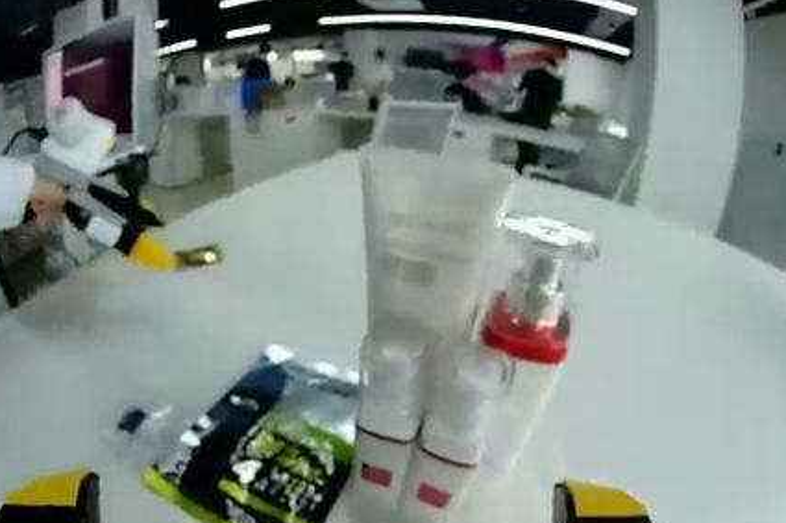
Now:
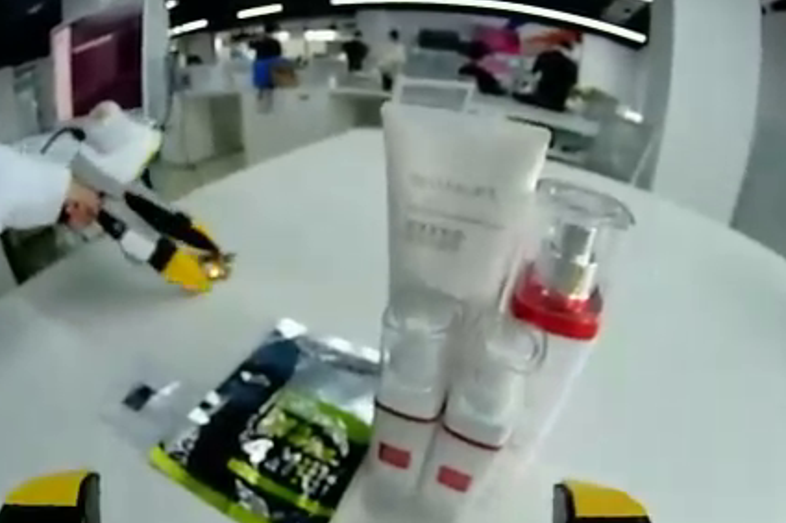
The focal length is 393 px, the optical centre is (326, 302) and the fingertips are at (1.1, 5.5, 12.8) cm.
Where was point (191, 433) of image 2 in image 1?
[183, 455]
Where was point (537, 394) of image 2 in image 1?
[508, 416]
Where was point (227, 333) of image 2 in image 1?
[216, 358]
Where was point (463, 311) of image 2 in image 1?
[437, 339]
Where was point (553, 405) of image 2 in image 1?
[526, 424]
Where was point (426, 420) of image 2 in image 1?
[404, 441]
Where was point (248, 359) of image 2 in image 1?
[237, 384]
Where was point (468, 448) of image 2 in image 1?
[445, 466]
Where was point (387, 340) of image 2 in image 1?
[365, 368]
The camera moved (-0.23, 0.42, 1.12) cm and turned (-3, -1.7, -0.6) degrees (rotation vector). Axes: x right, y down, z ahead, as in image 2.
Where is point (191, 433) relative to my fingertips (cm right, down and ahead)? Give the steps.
Match in image 1: (183, 455)
Lens distortion: too large to triangulate
Depth ≈ 23.1 cm
Right of the camera ≈ -8.6 cm
Down from the camera ≈ 8.4 cm
From the fingertips = (right, down, depth) - fingertips = (-8.6, 8.4, 23.1) - (1.1, 5.5, 12.8) = (-9.7, 2.9, 10.3) cm
Between the fingers? no
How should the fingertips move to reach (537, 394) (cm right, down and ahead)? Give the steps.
Match in image 1: (508, 416)
Lens distortion: too large to triangulate
Depth ≈ 14.1 cm
Right of the camera ≈ 8.6 cm
Down from the camera ≈ 3.8 cm
From the fingertips = (right, down, depth) - fingertips = (8.6, 3.8, 14.1) - (1.1, 5.5, 12.8) = (7.5, -1.7, 1.3) cm
Between the fingers? no
